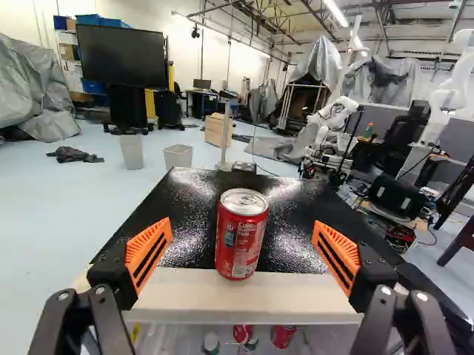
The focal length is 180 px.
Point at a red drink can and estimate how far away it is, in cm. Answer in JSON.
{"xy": [282, 333], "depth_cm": 45.6}
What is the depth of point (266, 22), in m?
6.653
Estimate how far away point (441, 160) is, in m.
1.994
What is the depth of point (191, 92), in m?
6.185
